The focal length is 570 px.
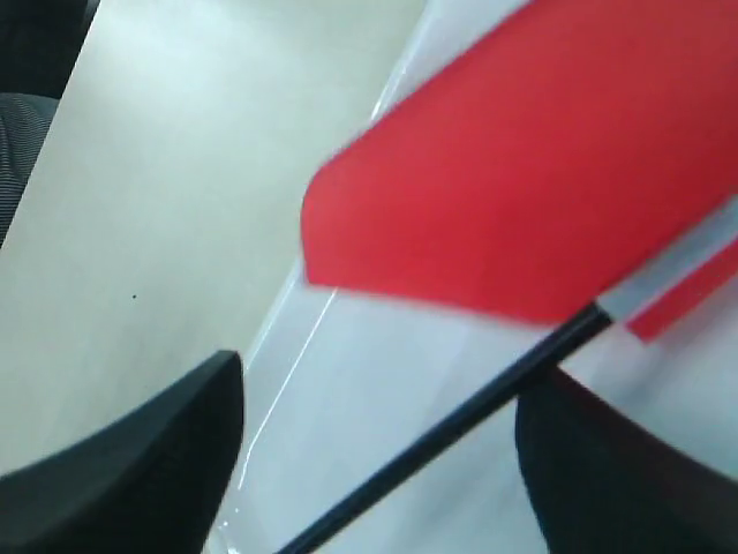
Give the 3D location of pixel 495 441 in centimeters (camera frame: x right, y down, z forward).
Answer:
(3.4, 5.0, 15.1)

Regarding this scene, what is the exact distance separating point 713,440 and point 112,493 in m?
0.11

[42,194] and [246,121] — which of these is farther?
[42,194]

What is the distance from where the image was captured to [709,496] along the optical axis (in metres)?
0.07

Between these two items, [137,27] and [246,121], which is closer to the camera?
[246,121]

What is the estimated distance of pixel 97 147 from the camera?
43.5 cm

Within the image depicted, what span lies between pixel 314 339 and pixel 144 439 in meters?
0.13

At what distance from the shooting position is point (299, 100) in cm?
26.0

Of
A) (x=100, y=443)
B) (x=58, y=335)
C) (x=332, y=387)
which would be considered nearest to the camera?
(x=100, y=443)

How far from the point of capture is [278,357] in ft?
0.71

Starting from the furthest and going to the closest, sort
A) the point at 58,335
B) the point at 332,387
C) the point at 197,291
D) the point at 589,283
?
the point at 58,335 → the point at 197,291 → the point at 332,387 → the point at 589,283

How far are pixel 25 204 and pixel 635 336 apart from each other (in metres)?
0.56

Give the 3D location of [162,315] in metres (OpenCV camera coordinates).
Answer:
(-0.108, 0.032, 0.300)

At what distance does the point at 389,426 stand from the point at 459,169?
8.3cm

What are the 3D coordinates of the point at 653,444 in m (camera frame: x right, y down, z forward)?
(0.042, 0.028, 0.084)

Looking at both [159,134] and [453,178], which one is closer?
[453,178]

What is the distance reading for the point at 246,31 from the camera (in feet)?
1.03

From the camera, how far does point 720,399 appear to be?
0.12 metres

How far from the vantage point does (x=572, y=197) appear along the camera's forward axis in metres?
0.15

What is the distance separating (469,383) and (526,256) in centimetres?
3.9

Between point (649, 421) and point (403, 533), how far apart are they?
0.253 feet

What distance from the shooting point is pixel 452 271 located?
0.17 m

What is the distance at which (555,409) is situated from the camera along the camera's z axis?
0.10 metres
